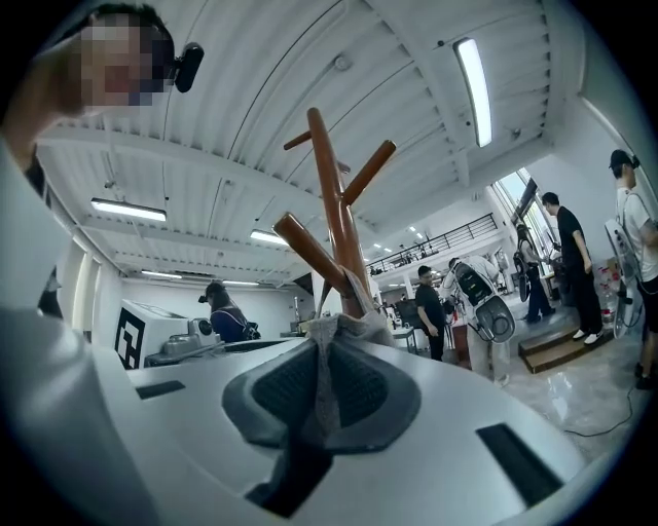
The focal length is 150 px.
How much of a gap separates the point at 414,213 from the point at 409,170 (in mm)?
1071

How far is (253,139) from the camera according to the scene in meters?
1.245

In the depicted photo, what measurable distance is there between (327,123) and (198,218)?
243.1 cm

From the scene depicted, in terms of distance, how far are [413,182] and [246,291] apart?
17.002ft

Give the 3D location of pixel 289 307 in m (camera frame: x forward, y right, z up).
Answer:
(5.182, -1.350, -1.649)

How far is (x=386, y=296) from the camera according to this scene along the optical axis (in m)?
5.537

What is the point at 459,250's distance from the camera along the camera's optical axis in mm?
5154

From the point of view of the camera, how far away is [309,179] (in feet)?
6.308

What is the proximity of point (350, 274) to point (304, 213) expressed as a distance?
8.712 feet

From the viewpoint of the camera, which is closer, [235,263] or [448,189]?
[448,189]

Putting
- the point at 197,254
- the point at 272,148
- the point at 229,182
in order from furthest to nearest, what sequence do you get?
the point at 197,254, the point at 229,182, the point at 272,148

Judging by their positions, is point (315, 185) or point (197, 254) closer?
point (315, 185)

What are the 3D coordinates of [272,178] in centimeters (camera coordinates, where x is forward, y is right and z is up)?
(176.4, -69.6, 103.4)

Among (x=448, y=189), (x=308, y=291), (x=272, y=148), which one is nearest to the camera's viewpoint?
(x=272, y=148)

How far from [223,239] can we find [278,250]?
1319 mm

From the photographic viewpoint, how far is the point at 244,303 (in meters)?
4.477

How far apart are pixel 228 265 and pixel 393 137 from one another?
192.87 inches

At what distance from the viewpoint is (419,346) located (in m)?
2.360

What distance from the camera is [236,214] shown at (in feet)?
7.539

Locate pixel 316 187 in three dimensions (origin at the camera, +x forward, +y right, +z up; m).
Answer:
(2.081, -0.173, 1.034)

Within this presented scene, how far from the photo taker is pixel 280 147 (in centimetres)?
141.0

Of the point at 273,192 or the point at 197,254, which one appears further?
the point at 197,254

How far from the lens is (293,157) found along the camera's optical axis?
157.0 cm
